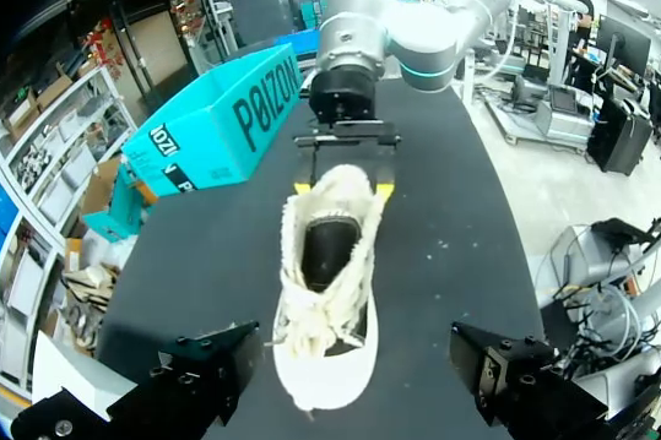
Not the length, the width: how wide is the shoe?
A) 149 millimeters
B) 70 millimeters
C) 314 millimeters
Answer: B
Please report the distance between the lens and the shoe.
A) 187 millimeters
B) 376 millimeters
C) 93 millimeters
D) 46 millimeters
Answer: A
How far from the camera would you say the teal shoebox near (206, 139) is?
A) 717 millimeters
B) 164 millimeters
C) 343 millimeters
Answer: C
